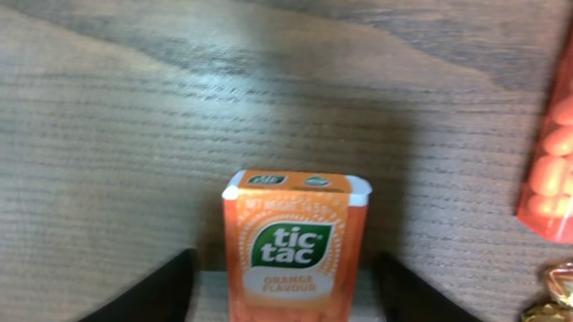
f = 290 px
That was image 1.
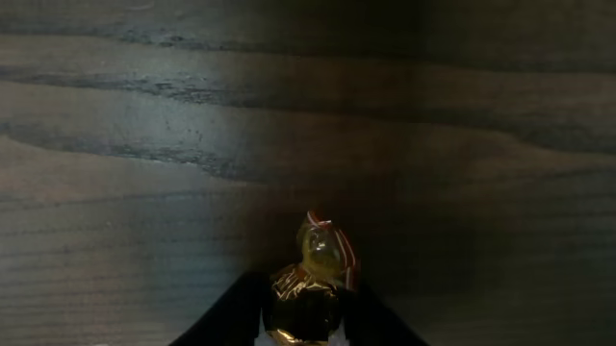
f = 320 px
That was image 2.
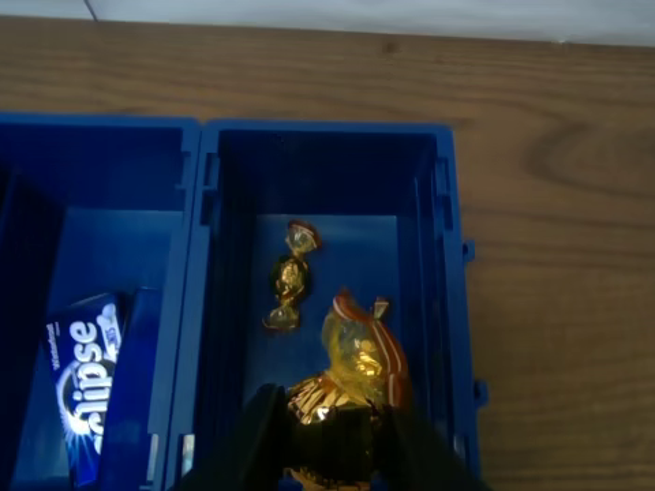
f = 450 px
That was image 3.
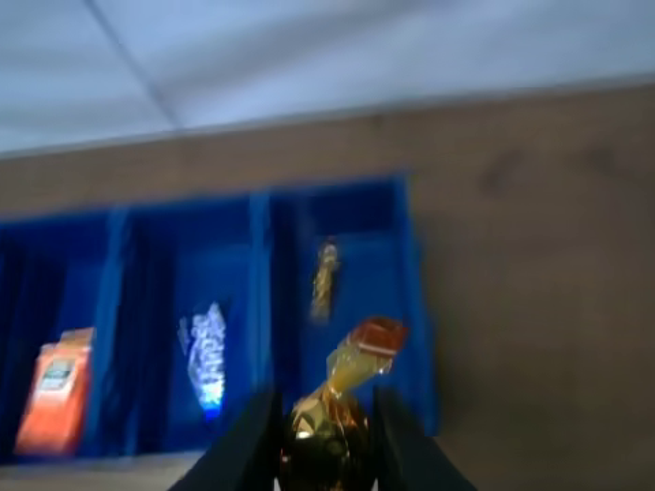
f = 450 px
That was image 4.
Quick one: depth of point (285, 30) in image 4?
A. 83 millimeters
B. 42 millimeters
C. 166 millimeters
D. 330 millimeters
D
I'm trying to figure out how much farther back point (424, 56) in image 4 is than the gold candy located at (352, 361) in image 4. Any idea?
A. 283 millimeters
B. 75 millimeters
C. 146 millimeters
A
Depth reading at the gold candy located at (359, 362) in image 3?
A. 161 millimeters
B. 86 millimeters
B
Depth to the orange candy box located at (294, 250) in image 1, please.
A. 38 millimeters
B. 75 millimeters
B
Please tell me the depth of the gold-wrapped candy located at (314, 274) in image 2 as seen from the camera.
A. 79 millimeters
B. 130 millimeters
A
